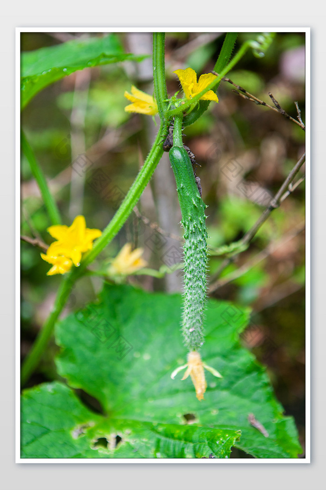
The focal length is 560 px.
> distance camera the surface at <200, 63>
(in inches) Roughly is fine. Answer in JSON.
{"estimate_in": 23}
> Which has the lower depth value, the surface at <295, 201> or the green vine stem located at <107, 231>? Answer in JSON.
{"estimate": "green vine stem located at <107, 231>"}
> In this picture, how far from the camera is the large green leaf located at <145, 385>? (in inches) Roughly is fine. Answer in JSON.
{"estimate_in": 16}
> What is the distance between the dry brown twig located at <265, 214> and the large green leaf located at <145, 385>, measured point to point? (in inches) Roughly is fine. Answer in JSON.
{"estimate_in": 6}
> How far does the camera sit from the young green cucumber located at <192, 247>? (in inches) Roughly is fine. Answer in JSON.
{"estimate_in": 12}
